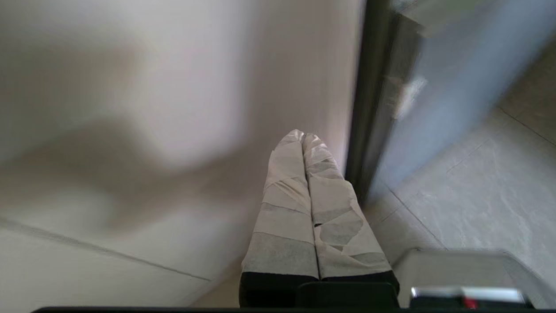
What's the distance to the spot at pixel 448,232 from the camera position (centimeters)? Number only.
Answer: 101.0
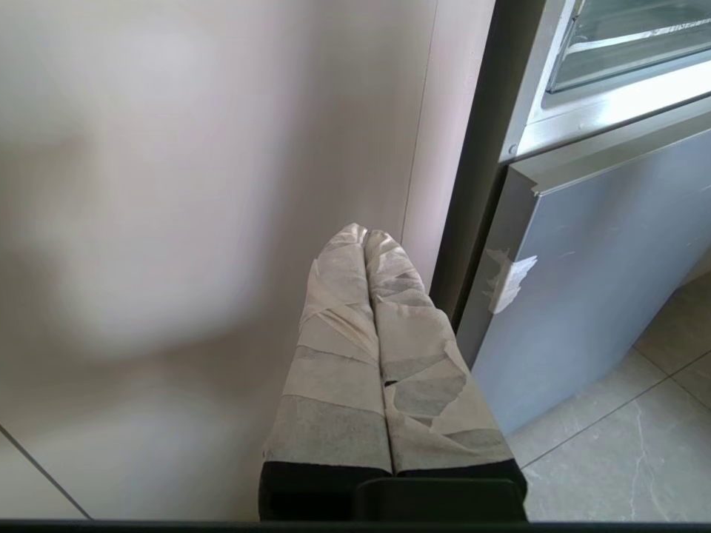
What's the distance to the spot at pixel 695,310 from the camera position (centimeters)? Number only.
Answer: 145.5
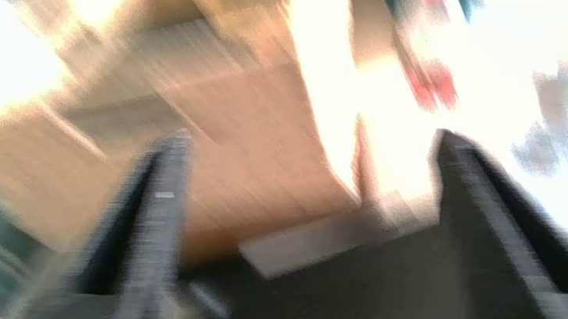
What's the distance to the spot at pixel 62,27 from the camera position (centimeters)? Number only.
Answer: 51.8
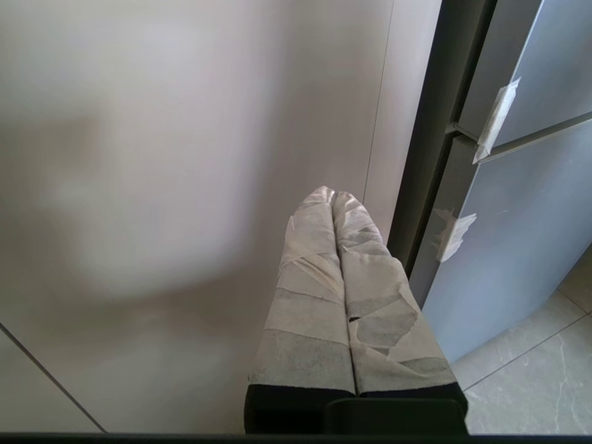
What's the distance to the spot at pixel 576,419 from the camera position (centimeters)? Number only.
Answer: 104.1
